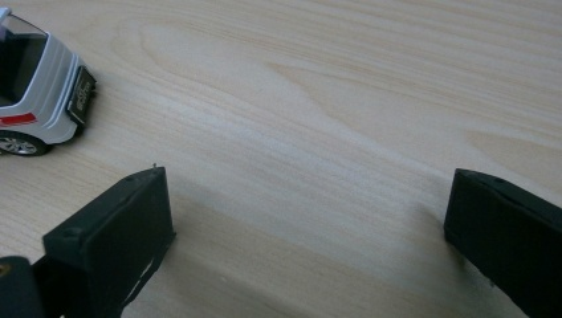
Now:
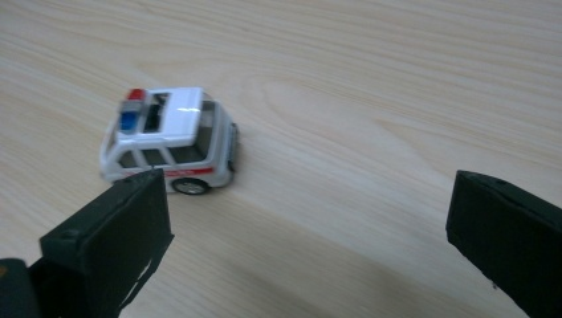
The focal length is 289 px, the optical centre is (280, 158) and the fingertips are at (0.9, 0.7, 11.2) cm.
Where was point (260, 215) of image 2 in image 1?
[111, 175]
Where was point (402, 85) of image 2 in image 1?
[302, 25]
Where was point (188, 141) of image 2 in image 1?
out of view
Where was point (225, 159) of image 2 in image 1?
[63, 108]
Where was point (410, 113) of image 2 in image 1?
[307, 54]
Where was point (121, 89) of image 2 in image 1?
out of view
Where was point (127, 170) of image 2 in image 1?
out of view
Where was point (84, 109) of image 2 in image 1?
out of view
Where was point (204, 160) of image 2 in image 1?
[16, 105]
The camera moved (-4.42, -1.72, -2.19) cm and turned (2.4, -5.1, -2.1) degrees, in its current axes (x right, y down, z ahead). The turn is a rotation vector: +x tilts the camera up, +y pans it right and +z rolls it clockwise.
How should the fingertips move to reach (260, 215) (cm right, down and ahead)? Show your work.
Match in image 1: (111, 175)
Lens distortion: small
Without the rotation = (111, 175) rotated by (-2.4, 5.1, 2.1) degrees = (143, 181)
Shift in x = 143 - 260 = -117 px
Pixels from centre = 143 - 280 = -137 px
Depth = (focal length * move right - pixels from centre * move ahead) / shift = (289 * (-4.42) - (-137) * (-2.19)) / (-117) = (-1277.38 - 300.03) / (-117) = -1577.41 / (-117) = 13.5 cm
Right of the camera = (x - centre x) * depth / focal length = (260 - 280) * 13.5 / 289 = -0.9 cm
Down from the camera = (y - centre y) * depth / focal length = (215 - 158) * 13.5 / 289 = 2.7 cm
Offset = (right, down, depth) - fingertips = (-0.9, 2.7, 13.5) - (0.9, 0.7, 11.2) = (-1.8, 2.0, 2.3) cm
Would closing now pinch that exact spot? no
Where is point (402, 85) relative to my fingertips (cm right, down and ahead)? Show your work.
Match in image 1: (302, 25)
Lens distortion: small
Without the rotation = (302, 25) rotated by (-2.4, 5.1, 2.1) degrees = (332, 39)
Shift in x = 332 - 402 = -70 px
Pixels from centre = 332 - 280 = 52 px
Depth = (focal length * move right - pixels from centre * move ahead) / shift = (289 * (-4.42) - 52 * (-2.19)) / (-70) = (-1277.38 - (-113.88)) / (-70) = -1163.5 / (-70) = 16.6 cm
Right of the camera = (x - centre x) * depth / focal length = (402 - 280) * 16.6 / 289 = 7.0 cm
Down from the camera = (y - centre y) * depth / focal length = (85 - 158) * 16.6 / 289 = -4.2 cm
Offset = (right, down, depth) - fingertips = (7.0, -4.2, 16.6) - (0.9, 0.7, 11.2) = (6.1, -4.9, 5.4) cm
Would closing now pinch that exact spot? no
